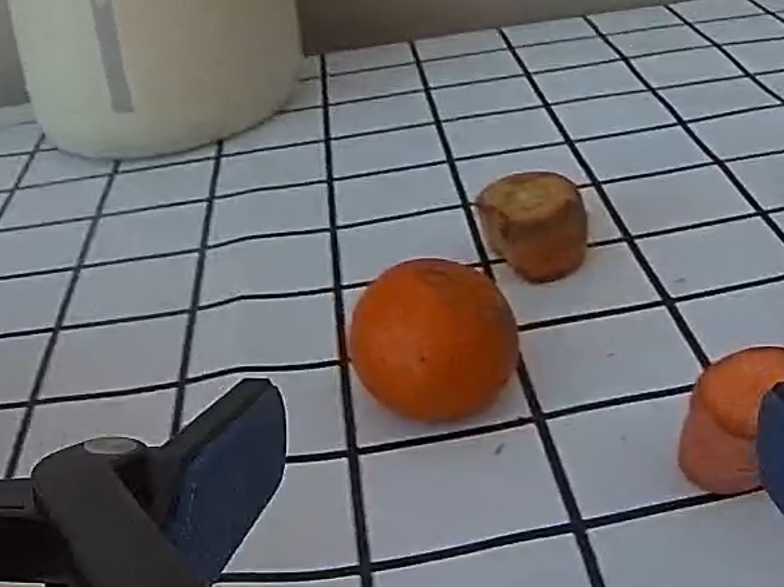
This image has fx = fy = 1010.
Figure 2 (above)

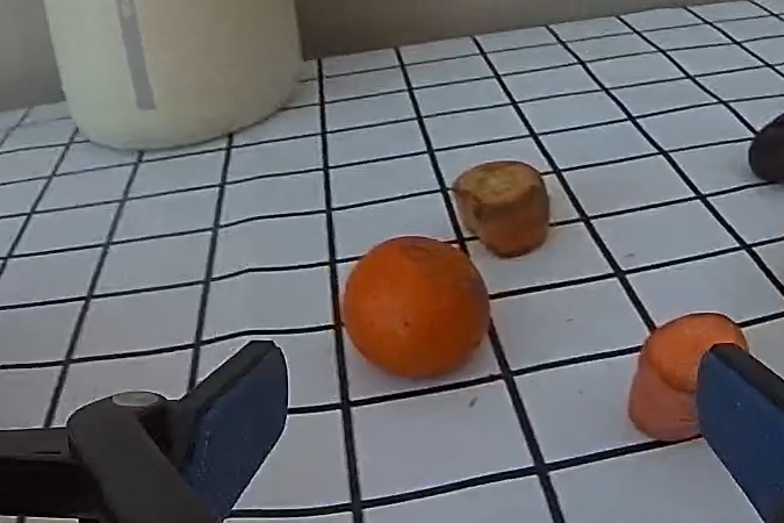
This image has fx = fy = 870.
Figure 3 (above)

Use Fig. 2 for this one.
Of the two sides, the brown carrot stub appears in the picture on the right.
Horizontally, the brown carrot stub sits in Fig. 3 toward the right.
